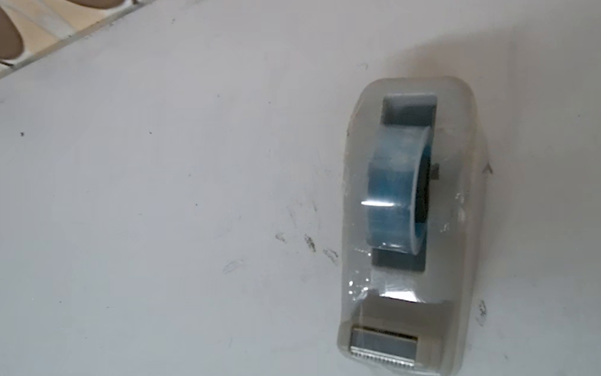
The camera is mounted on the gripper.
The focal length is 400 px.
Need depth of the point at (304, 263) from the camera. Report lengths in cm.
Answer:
21.7
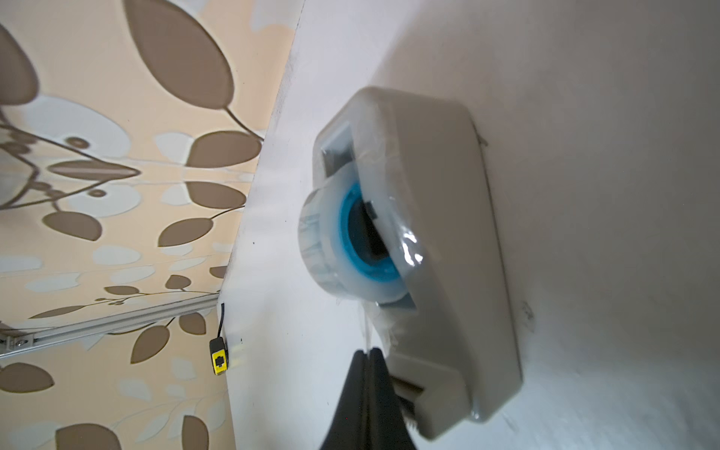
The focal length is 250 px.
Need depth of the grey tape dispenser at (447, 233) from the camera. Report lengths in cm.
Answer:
8.3
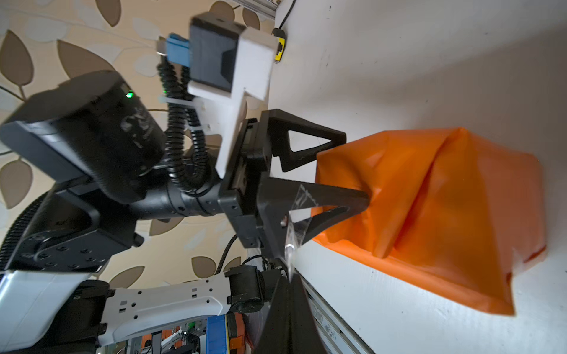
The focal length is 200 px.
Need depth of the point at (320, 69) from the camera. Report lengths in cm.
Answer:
41.0
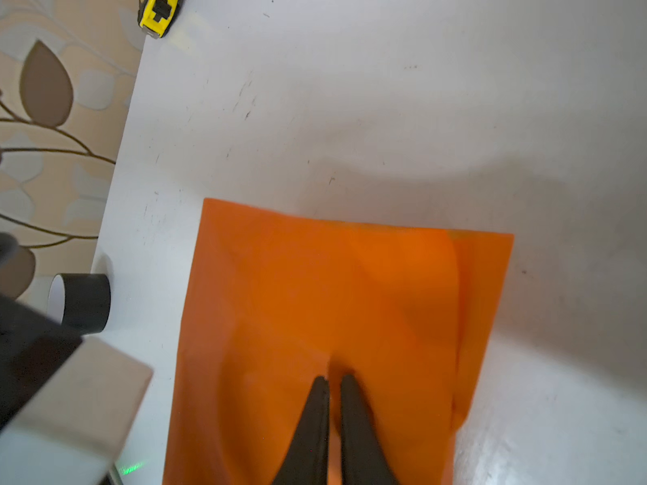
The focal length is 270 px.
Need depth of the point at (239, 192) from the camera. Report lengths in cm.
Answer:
25.8
